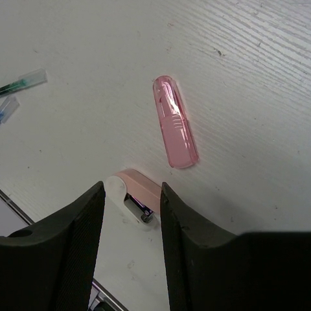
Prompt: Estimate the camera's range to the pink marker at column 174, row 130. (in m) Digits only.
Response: 0.230

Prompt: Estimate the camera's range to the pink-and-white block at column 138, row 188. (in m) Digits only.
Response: 0.241

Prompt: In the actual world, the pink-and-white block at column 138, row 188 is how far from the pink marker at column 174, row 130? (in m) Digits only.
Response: 0.064

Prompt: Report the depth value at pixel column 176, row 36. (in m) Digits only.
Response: 0.228

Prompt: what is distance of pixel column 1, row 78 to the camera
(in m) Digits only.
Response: 0.326

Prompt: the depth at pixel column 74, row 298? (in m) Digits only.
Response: 0.081

